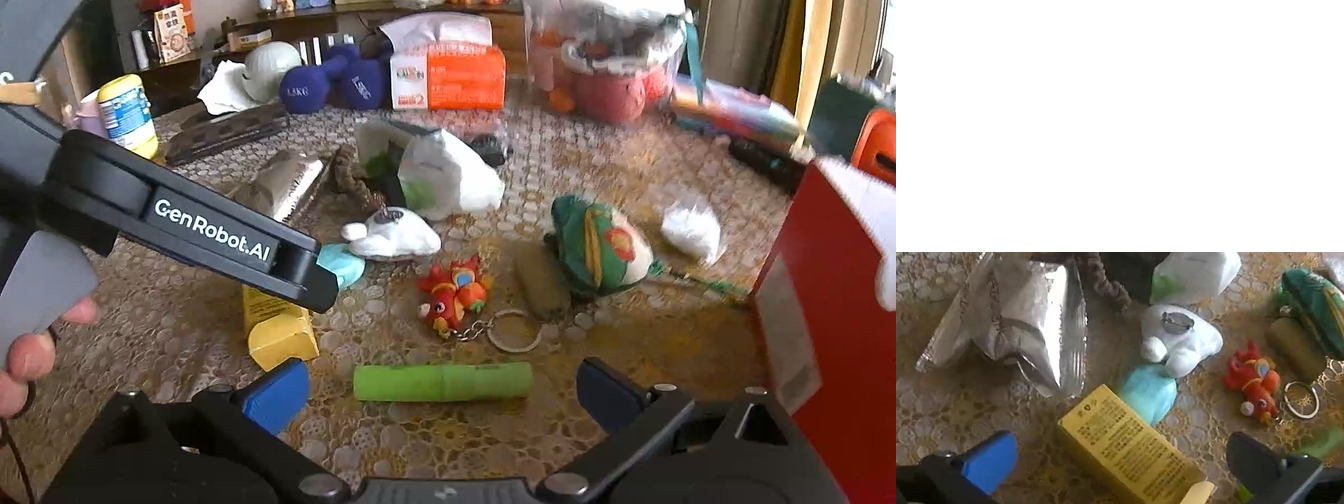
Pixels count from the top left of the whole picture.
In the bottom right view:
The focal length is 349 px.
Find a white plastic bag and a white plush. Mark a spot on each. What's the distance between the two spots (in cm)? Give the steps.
White plastic bag: pixel (1178, 254), depth ≈ 20.5 cm
White plush: pixel (1178, 336), depth ≈ 19.9 cm
Gap across the image ≈ 5.1 cm
Depth gap = 20.5 − 19.9 = 0.6 cm
Distance = √(gap across the image² + depth gap²) = √(5.1² + 0.6²) = 5.1 cm
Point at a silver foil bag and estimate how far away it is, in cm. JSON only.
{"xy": [1019, 320], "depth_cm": 17.6}
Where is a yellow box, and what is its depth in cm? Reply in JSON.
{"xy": [1131, 453], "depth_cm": 15.4}
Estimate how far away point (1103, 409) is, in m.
0.164
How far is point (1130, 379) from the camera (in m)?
0.188
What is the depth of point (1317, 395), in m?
0.221
